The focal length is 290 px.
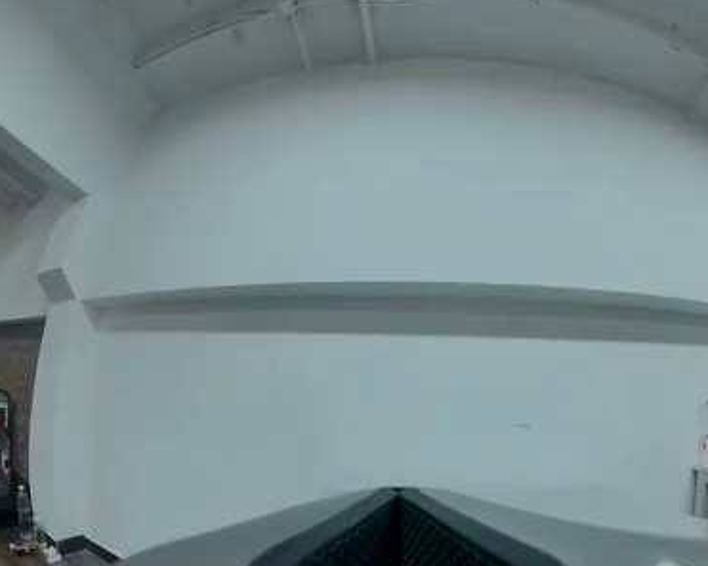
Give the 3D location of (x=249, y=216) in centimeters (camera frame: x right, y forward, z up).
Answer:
(-43.9, 120.9, 28.7)

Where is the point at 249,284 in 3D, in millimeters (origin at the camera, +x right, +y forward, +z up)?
(-393, 1074, 0)

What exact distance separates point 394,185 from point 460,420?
2.973 feet

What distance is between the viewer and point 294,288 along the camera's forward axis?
1.067m

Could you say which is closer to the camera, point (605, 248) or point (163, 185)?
point (605, 248)

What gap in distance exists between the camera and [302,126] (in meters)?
1.388

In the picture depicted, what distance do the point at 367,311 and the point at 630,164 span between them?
1.414m

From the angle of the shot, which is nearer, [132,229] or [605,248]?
[605,248]

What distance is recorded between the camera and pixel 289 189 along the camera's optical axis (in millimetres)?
1220

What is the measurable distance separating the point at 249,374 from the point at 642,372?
5.067 ft

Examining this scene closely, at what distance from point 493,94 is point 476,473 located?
5.629 ft

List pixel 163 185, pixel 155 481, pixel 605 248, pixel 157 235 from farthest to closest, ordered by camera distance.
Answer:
pixel 163 185 → pixel 157 235 → pixel 155 481 → pixel 605 248

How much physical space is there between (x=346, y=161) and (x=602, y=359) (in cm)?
129.0

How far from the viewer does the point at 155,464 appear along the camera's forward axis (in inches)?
39.42

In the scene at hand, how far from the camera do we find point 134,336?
129.8cm

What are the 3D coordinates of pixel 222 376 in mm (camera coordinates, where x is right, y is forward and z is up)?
(-547, 1096, -363)

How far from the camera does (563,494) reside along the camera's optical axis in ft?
2.088

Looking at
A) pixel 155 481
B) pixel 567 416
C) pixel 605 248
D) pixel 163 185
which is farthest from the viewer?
pixel 163 185

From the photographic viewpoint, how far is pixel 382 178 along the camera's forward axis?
3.757ft

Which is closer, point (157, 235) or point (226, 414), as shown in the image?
point (226, 414)

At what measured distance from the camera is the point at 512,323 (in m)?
0.934

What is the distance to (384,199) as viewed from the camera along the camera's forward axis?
1099mm

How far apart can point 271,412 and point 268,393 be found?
0.244 ft
